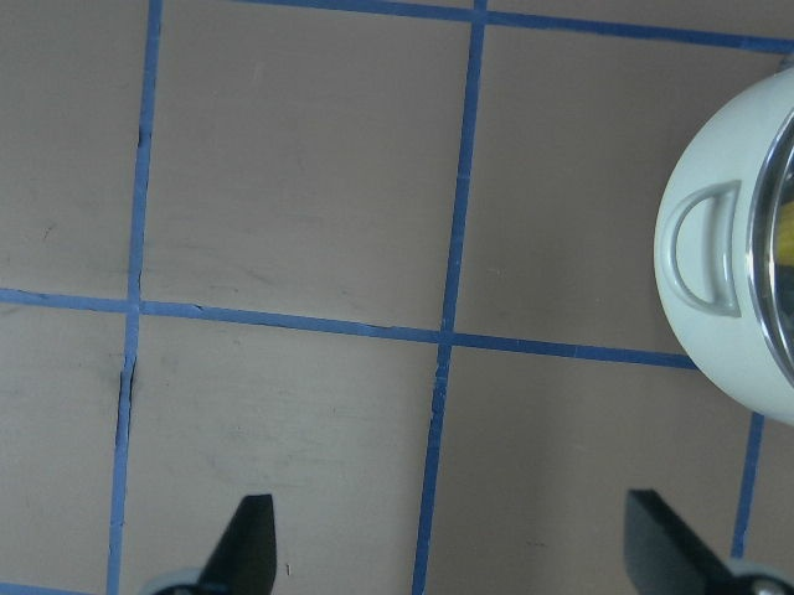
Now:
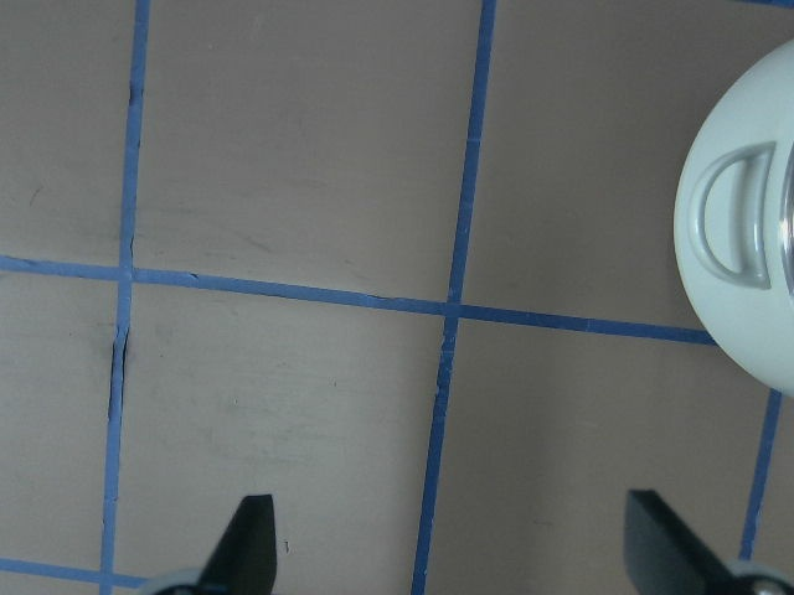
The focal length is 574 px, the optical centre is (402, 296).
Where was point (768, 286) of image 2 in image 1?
[738, 315]
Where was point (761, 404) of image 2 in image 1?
[744, 427]
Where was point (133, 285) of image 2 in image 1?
[140, 317]
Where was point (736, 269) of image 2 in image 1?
[708, 299]
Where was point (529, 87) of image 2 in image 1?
[514, 127]
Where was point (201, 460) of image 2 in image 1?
[205, 485]
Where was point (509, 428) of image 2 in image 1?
[502, 451]
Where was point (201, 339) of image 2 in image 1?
[205, 368]
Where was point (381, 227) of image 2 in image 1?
[377, 259]
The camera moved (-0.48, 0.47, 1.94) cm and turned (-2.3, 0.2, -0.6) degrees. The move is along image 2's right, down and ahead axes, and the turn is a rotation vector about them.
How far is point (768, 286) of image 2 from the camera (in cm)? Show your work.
Same point in image 1: (738, 315)
Lens distortion: small
With the camera's turn undone = (738, 315) rotated by (2.3, -0.2, 0.6) degrees = (735, 295)
Parallax in x = 735 - 768 = -33 px
Pixels from centre = 735 - 402 = 333 px
Depth = (focal length * move right - pixels from centre * move ahead) / parallax = (574 * (-0.48) - 333 * 1.94) / (-33) = (-275.52 - 646.02) / (-33) = -921.54 / (-33) = 27.9 cm
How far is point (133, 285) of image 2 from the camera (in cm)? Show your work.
Same point in image 1: (140, 317)
Lens distortion: small
With the camera's turn undone = (140, 317) rotated by (2.3, -0.2, 0.6) degrees = (138, 291)
Parallax in y = 291 - 285 = 6 px, too small to triangulate
Estimated depth ~ 41.8 cm
